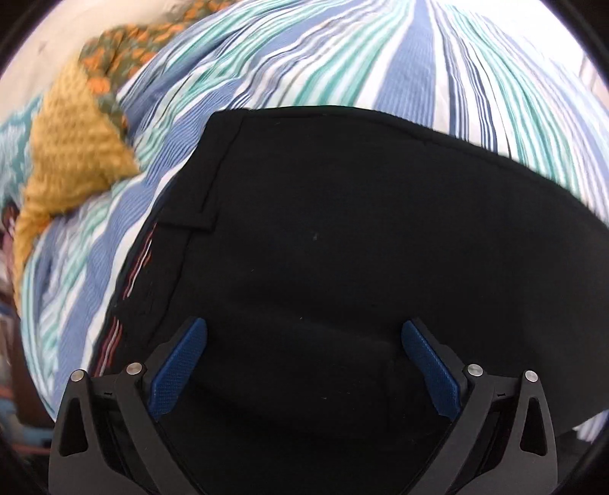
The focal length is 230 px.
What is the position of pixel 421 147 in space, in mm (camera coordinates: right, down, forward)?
(71, -63, 117)

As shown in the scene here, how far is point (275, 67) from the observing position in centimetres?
19.2

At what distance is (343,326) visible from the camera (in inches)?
4.02

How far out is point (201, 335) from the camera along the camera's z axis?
98 millimetres

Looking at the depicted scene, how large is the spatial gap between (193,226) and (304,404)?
4.21 inches

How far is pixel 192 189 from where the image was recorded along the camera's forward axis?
5.01 inches

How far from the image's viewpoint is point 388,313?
0.328 ft

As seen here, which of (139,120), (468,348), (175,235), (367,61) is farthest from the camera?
(139,120)

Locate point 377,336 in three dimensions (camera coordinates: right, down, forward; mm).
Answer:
(34, 38, 98)

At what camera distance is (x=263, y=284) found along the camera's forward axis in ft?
0.363

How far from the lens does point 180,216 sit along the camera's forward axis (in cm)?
12.1

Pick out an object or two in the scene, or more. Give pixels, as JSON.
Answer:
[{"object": "mustard knitted cloth", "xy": [72, 160]}, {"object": "orange patterned cloth", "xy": [125, 53]}]

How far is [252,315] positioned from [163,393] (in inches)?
2.20

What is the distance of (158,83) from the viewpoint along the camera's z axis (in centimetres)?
23.3

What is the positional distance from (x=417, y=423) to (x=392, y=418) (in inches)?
0.54

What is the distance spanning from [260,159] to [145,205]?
0.114 m

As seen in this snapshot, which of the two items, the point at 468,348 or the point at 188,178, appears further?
the point at 188,178

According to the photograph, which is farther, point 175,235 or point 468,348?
point 175,235
